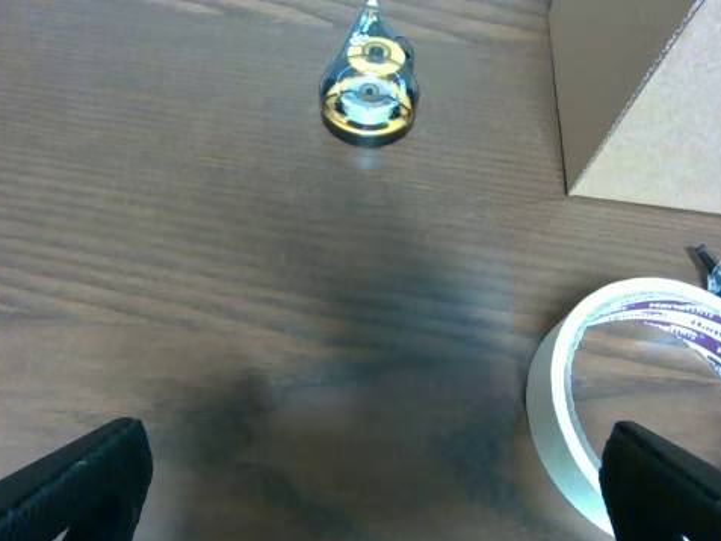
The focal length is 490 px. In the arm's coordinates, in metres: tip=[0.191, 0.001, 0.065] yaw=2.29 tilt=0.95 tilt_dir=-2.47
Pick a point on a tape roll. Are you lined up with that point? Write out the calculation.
Tape roll: at (662, 302)
Where the gripper would land if lowered vertically: (353, 483)
Error right in the picture ≈ 0.112 m
Error up in the picture ≈ 0.063 m
Picture right, in the arm's axes = (cos(yaw), sin(yaw)) = (cos(2.29), sin(2.29)) = (-0.659, 0.752)
Picture up, in the arm's axes = (-sin(yaw), cos(yaw)) = (-0.752, -0.659)
Move = error right · picture right + error up · picture up = 0.112 · (-0.659, 0.752) + 0.063 · (-0.752, -0.659) = (-0.121, 0.043) m
Goal = tip + move = (0.191, 0.001) + (-0.121, 0.043) = (0.070, 0.044) m
Length of the move = √((-0.121)² + 0.043²) = 0.128 m
Lined up (within 0.02 m)? 0.128 ≥ 0.02, so no
